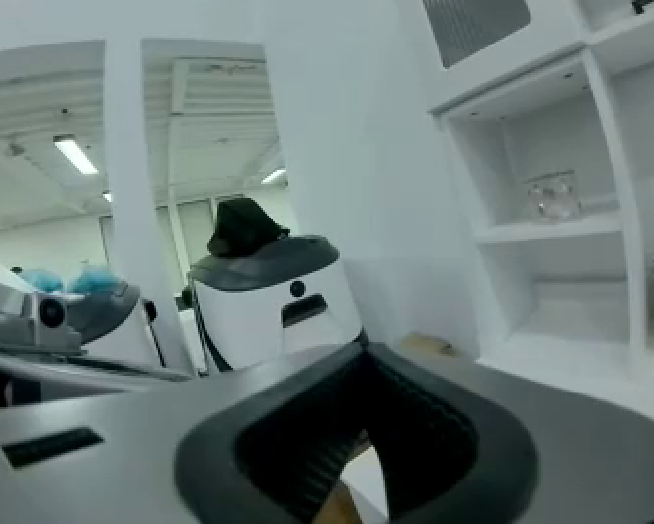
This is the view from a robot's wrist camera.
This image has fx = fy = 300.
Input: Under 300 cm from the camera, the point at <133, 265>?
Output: Yes.
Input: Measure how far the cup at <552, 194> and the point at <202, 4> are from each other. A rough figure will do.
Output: 218 cm.
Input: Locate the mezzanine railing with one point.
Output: I don't see the mezzanine railing anywhere in the frame.
